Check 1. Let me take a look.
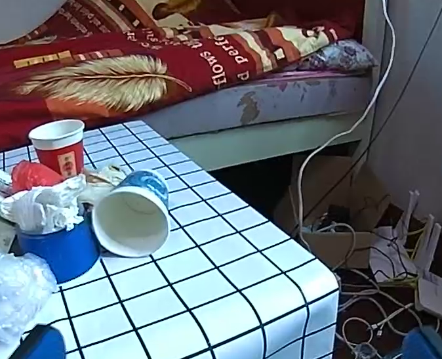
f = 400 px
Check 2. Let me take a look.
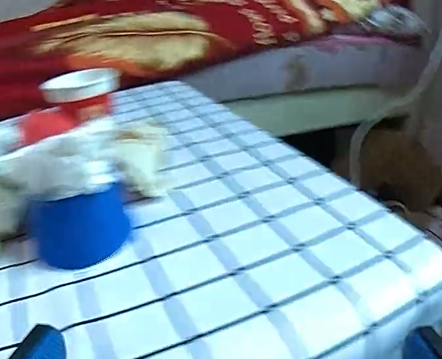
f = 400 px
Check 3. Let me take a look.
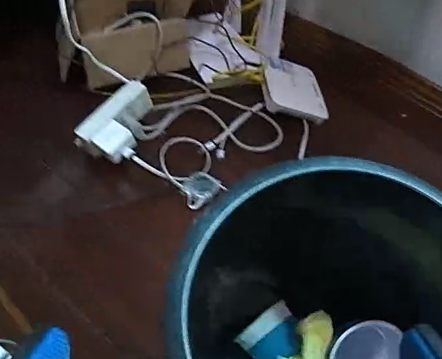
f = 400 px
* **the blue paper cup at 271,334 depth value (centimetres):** 39
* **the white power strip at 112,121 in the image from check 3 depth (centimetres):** 59
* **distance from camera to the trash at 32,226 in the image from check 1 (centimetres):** 32
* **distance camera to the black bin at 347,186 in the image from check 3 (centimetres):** 30
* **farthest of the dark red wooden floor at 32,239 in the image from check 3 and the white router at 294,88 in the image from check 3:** white router
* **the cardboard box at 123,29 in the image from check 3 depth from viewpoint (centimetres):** 66
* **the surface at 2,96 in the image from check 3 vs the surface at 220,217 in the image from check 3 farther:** surface at 2,96 in the image from check 3
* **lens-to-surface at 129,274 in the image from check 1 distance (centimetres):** 35
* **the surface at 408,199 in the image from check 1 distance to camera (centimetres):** 112
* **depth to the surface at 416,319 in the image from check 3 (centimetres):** 32
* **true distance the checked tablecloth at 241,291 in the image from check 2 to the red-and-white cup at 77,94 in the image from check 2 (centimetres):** 26
